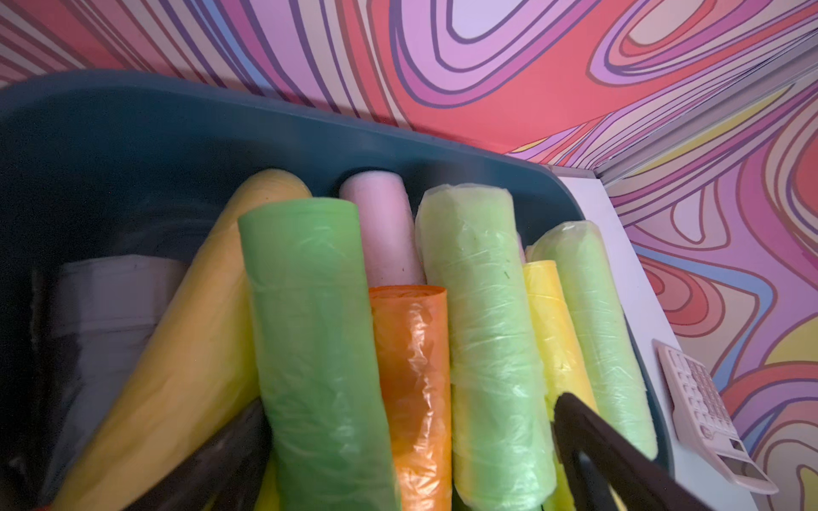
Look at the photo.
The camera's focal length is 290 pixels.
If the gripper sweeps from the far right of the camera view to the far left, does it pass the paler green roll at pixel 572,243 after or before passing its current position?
before
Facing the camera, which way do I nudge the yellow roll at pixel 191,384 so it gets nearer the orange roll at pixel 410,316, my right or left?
left
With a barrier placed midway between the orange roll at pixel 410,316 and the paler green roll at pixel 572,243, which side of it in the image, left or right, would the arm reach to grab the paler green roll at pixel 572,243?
right
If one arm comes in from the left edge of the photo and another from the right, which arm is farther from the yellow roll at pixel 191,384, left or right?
right
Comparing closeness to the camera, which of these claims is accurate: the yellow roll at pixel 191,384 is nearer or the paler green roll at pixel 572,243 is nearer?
the yellow roll is nearer
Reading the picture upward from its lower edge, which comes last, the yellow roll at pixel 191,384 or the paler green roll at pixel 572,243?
the paler green roll
